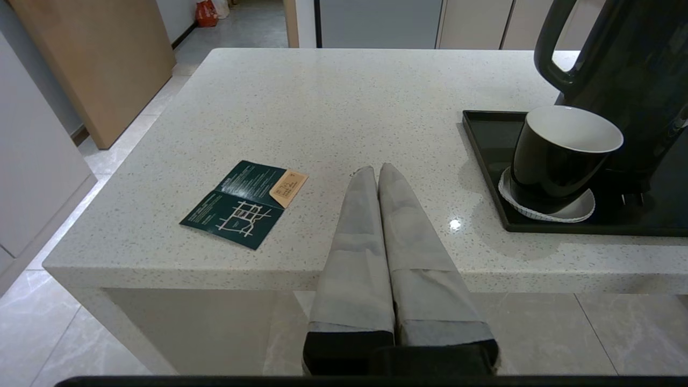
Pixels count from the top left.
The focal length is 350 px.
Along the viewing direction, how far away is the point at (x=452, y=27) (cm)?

181.6 centimetres.

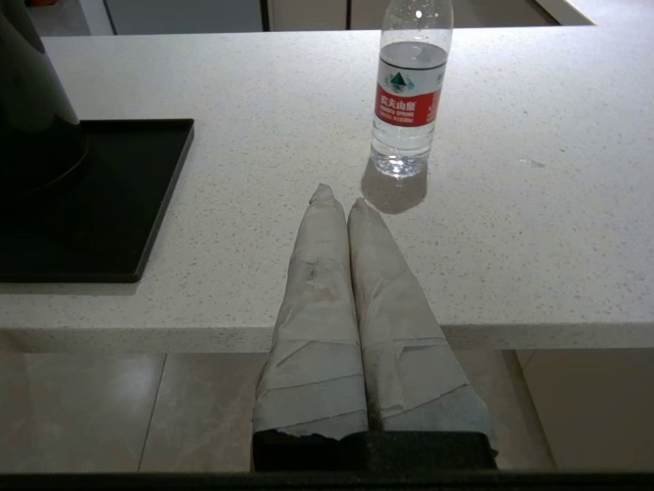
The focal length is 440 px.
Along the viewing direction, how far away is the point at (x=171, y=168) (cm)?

45.2 centimetres.

